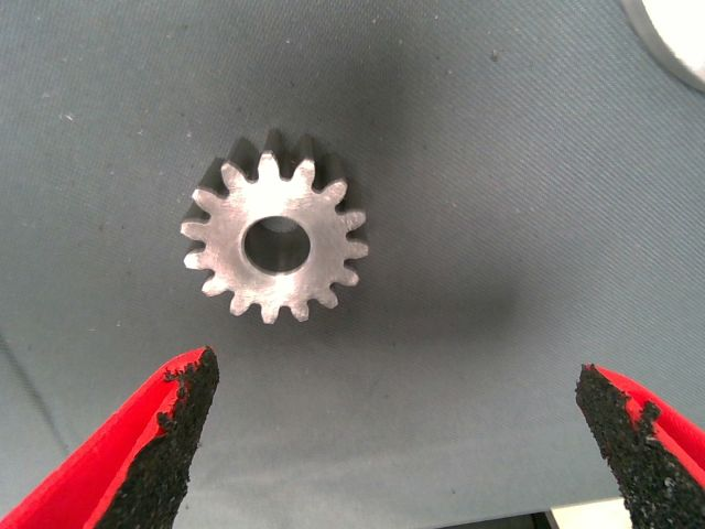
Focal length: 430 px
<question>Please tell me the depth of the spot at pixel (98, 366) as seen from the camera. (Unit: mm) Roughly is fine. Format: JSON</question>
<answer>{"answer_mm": 135}</answer>
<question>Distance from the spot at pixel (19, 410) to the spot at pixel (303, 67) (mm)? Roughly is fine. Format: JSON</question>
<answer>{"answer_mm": 142}</answer>
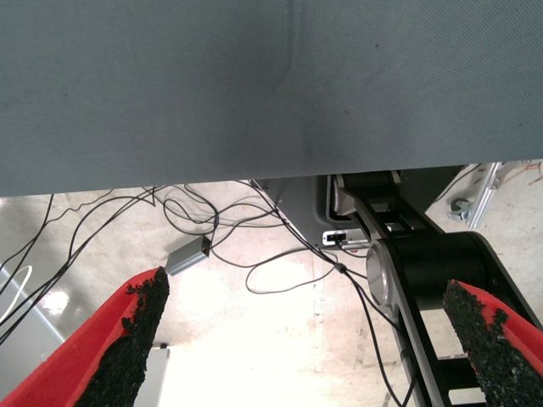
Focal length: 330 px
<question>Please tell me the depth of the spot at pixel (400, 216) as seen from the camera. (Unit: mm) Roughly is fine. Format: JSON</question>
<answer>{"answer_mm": 756}</answer>
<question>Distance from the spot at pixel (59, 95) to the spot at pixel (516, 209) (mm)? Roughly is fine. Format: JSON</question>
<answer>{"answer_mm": 1580}</answer>
